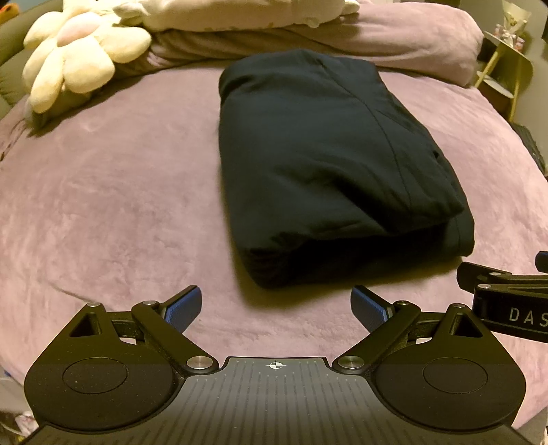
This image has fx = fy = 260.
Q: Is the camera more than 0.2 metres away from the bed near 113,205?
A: yes
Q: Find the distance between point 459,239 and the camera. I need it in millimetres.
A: 239 millimetres
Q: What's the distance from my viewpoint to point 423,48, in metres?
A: 0.465 metres
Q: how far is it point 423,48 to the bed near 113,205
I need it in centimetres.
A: 78.6 centimetres
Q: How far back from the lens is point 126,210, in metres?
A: 0.320 metres
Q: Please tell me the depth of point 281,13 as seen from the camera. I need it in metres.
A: 0.462 metres
